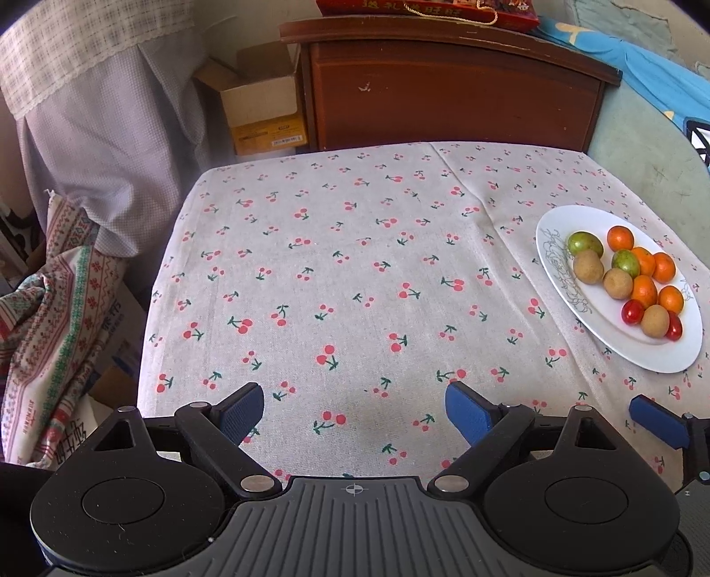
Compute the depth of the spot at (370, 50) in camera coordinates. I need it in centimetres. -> It's about 30.5 centimetres away.
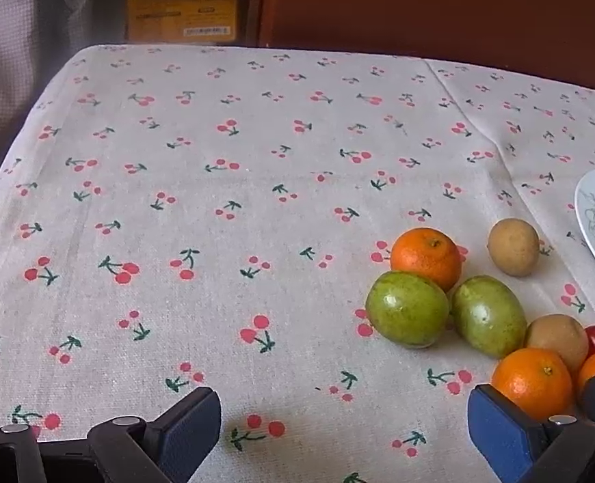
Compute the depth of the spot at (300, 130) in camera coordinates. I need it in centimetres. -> It's about 31.1 centimetres away.
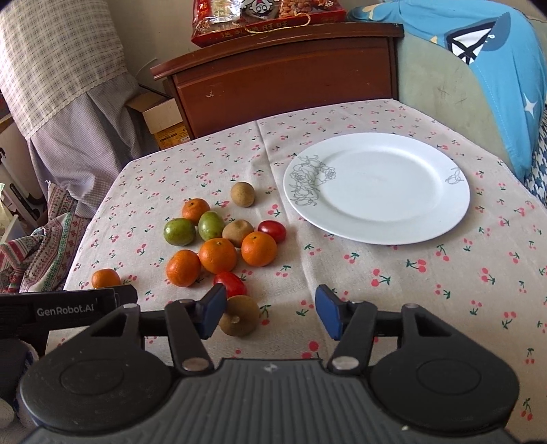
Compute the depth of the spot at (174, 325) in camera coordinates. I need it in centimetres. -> It's about 7.5 centimetres away.
